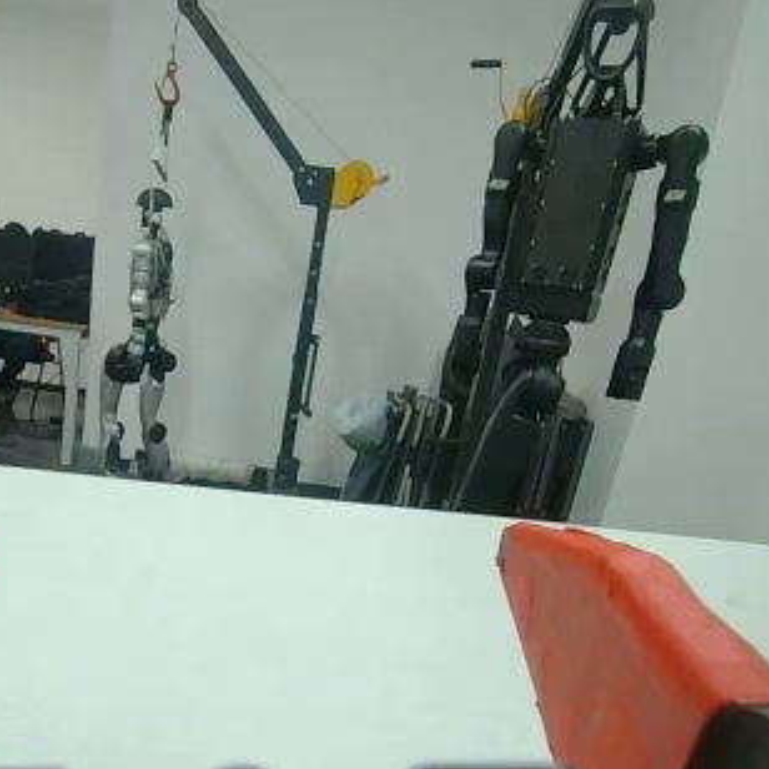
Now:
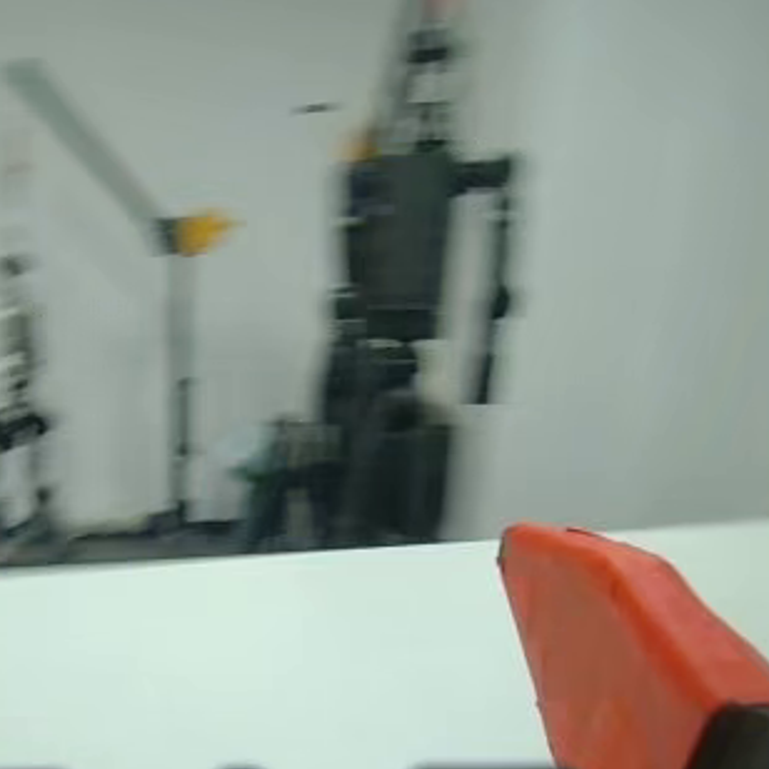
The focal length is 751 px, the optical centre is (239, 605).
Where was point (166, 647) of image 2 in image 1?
[240, 573]
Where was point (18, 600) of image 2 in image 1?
[107, 509]
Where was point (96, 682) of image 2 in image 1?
[165, 591]
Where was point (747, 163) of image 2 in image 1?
out of view
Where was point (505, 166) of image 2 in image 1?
[690, 142]
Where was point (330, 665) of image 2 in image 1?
[402, 615]
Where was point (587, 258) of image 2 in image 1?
[766, 257]
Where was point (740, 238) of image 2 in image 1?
out of view
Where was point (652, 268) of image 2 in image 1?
out of view
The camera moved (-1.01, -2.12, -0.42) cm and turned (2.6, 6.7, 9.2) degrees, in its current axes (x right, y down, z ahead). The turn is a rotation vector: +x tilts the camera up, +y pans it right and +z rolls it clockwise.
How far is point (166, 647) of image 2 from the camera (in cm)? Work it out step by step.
Same point in image 1: (240, 573)
Lens distortion: small
Corrected for the turn = (240, 573) rotated by (-2.6, -6.7, -9.2) degrees = (150, 614)
Shift in y = 614 − 647 = -33 px
Pixels from centre = 614 − 605 = 9 px
Depth = (focal length × move down − pixels from centre × move ahead) ÷ shift = (751 × (-2.12) − 9 × (-0.42)) ÷ (-33) = (-1592.12 − (-3.78)) ÷ (-33) = -1588.34 ÷ (-33) = 48.1 cm
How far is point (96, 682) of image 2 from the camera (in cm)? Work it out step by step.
Same point in image 1: (165, 591)
Lens distortion: small
Corrected for the turn = (165, 591) rotated by (-2.6, -6.7, -9.2) degrees = (77, 644)
Shift in y = 644 − 682 = -38 px
Pixels from centre = 644 − 605 = 39 px
Depth = (focal length × move down − pixels from centre × move ahead) ÷ shift = (751 × (-2.12) − 39 × (-0.42)) ÷ (-38) = (-1592.12 − (-16.38)) ÷ (-38) = -1575.74 ÷ (-38) = 41.5 cm
